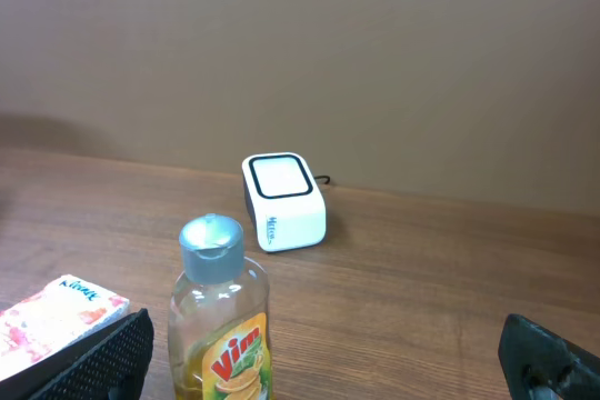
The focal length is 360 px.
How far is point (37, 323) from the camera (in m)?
0.19
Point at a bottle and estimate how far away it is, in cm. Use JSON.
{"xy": [217, 328], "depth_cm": 18.8}
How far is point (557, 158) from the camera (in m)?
0.55
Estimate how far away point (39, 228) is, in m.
0.47
